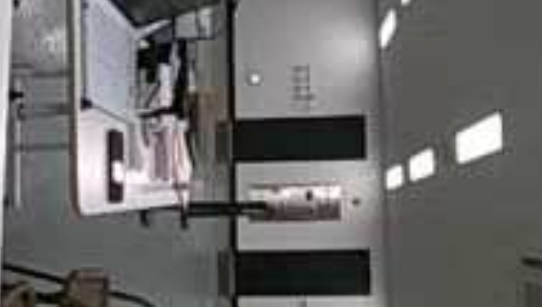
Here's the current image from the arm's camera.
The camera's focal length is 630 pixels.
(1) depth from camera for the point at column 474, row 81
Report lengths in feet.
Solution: ~17.8 ft
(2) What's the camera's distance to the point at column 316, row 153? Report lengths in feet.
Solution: ~27.3 ft
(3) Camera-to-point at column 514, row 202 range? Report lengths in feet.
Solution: ~15.0 ft
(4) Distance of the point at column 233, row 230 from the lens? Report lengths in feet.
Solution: ~27.9 ft
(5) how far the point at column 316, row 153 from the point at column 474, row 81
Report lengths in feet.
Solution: ~10.4 ft
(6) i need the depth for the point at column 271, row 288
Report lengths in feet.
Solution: ~27.9 ft
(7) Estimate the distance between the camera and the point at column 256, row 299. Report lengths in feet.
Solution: ~27.9 ft
